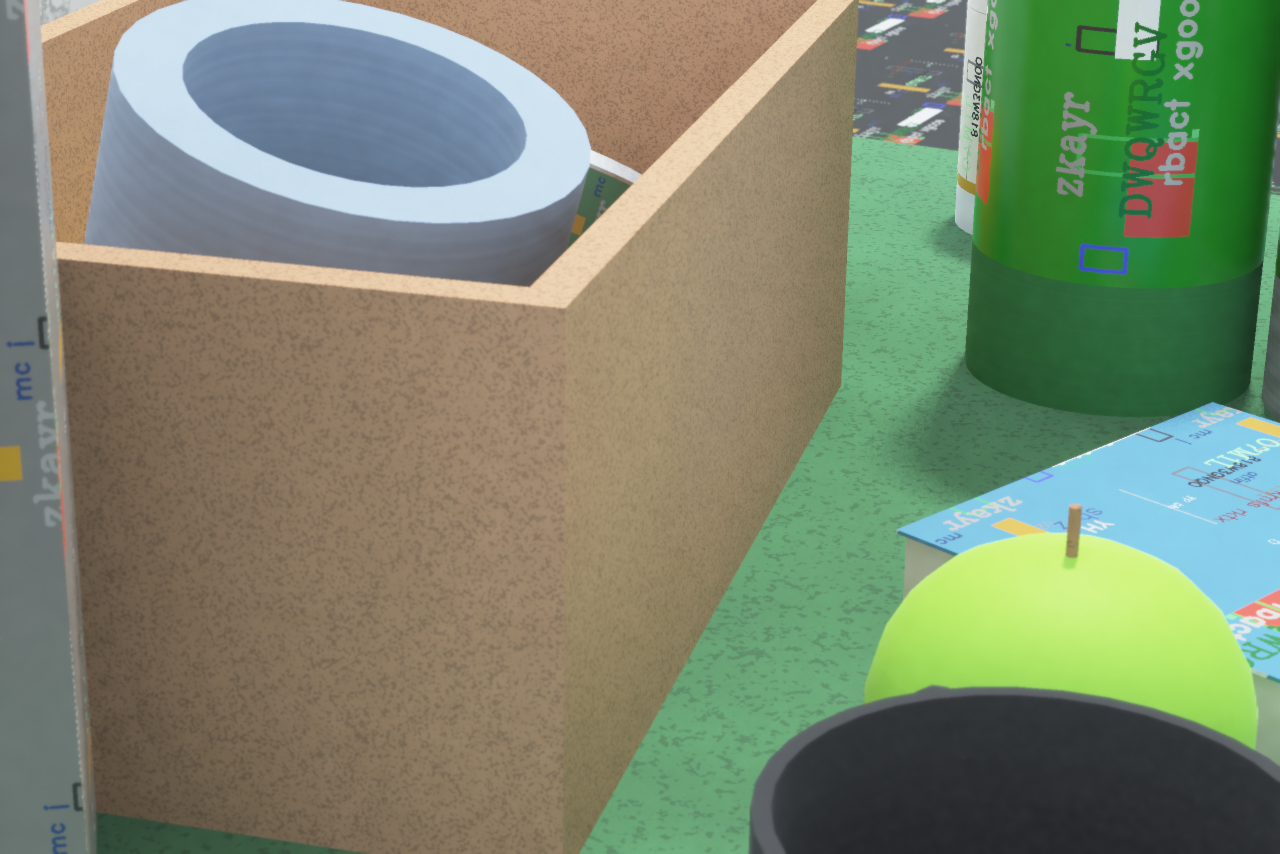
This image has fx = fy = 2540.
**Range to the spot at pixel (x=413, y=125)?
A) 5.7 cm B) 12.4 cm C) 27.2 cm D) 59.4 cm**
D

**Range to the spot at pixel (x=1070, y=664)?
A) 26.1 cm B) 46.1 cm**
B

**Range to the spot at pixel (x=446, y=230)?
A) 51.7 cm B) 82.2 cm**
A

